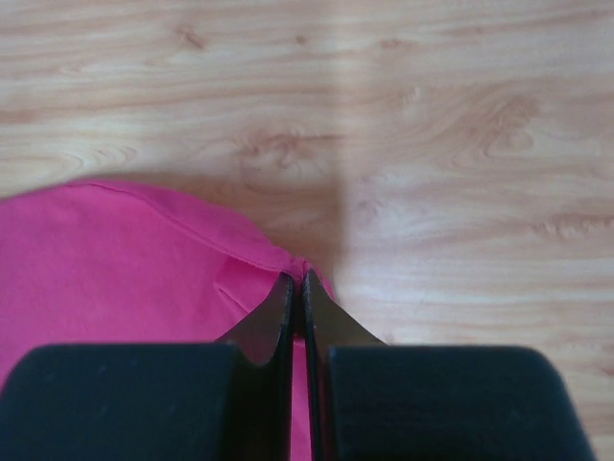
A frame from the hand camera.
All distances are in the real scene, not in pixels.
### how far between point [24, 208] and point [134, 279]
7.6 cm

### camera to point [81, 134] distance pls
20.2 cm

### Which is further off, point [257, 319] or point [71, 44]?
point [71, 44]

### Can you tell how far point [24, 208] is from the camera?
21.2 cm

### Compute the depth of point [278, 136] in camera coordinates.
19.5 cm

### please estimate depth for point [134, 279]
21.4 cm

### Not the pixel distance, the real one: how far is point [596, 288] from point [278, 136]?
19.0 cm

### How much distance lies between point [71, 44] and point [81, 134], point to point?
4.6 cm

